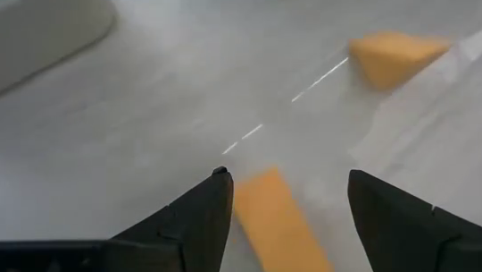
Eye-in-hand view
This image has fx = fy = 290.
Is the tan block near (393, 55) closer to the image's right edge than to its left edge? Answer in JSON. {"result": "yes"}
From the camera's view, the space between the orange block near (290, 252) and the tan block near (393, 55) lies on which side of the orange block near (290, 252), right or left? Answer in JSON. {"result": "right"}
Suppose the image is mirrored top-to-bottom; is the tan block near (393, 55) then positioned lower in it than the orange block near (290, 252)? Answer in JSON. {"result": "yes"}
